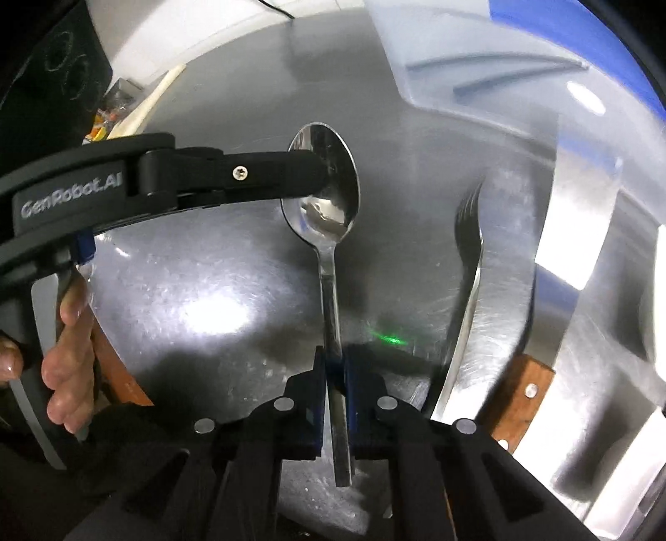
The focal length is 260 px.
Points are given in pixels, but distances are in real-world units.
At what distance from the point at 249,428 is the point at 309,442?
0.058 ft

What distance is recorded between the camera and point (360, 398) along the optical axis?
81 millimetres

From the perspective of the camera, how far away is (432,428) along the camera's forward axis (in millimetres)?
66

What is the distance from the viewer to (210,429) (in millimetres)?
61

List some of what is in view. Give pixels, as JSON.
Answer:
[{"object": "spatula", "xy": [570, 233]}, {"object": "steel table", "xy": [200, 266]}, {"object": "fork", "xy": [470, 258]}, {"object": "steel spoon", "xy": [329, 196]}]

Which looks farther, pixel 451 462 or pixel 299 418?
pixel 299 418

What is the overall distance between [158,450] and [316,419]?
50mm

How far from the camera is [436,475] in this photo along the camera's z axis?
0.043m

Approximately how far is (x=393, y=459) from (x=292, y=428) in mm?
31

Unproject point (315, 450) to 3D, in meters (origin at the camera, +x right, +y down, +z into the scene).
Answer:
(-0.004, 0.047, 0.061)

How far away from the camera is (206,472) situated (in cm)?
4.4

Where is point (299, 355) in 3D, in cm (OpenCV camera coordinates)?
(-1.6, 3.6, 12.5)

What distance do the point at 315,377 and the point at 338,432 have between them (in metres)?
0.029

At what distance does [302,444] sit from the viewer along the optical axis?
2.40 inches

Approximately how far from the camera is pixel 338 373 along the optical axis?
0.105 m

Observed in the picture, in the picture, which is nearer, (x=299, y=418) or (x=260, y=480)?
(x=260, y=480)

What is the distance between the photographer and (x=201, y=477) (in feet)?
0.139
